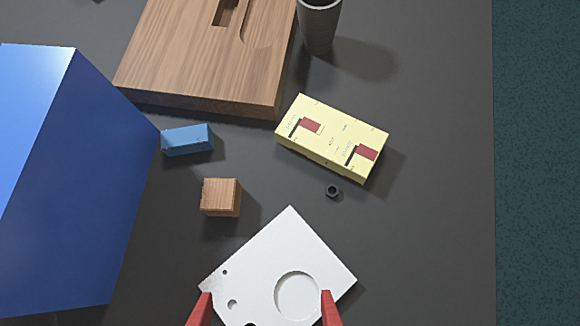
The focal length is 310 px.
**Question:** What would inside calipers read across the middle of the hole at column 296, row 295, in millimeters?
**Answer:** 41 mm

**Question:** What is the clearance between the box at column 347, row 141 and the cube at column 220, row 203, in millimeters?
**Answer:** 62 mm

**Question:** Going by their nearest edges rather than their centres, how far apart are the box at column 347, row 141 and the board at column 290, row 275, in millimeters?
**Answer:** 55 mm

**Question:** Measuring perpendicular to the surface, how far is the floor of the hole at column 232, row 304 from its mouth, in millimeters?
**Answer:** 4 mm

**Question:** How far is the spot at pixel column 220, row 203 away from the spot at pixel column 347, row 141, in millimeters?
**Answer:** 136 mm

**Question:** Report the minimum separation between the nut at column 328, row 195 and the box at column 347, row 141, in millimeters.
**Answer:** 15 mm

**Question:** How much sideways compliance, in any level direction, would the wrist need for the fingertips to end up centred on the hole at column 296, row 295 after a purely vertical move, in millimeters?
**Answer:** 10 mm

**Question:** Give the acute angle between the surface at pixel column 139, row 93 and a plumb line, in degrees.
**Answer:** 1 degree

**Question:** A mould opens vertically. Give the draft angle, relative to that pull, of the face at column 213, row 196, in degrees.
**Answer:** 90 degrees

